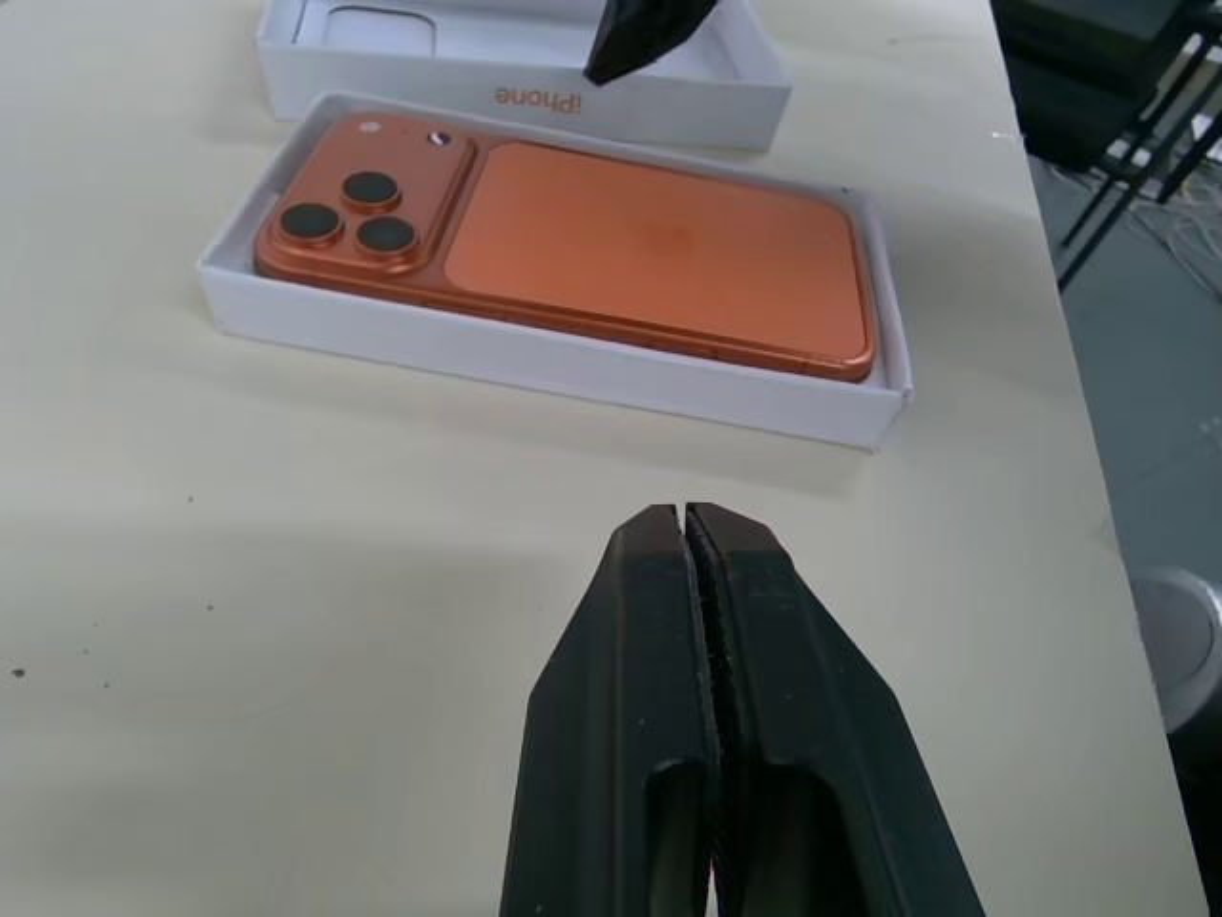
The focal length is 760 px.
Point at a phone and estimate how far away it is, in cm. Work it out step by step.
Position in the image: (417, 211)
Opposite edges: (290, 187), (869, 300)
Apparent size = √((869 − 290)² + (300 − 187)²) = 590 px
True size ≈ 15.4 cm
Depth = focal length × true size / apparent size = 760 × 15.4 / 590 = 19.8 cm
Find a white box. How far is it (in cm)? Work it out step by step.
Position in the image: (252, 306)
Opposite edges: (242, 205), (900, 323)
Apparent size = √((900 − 242)² + (323 − 205)²) = 668 px
True size ≈ 17.3 cm
Depth = focal length × true size / apparent size = 760 × 17.3 / 668 = 19.7 cm
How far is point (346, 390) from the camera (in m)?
0.191
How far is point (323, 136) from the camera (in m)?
0.213
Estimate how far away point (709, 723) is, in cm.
6.0
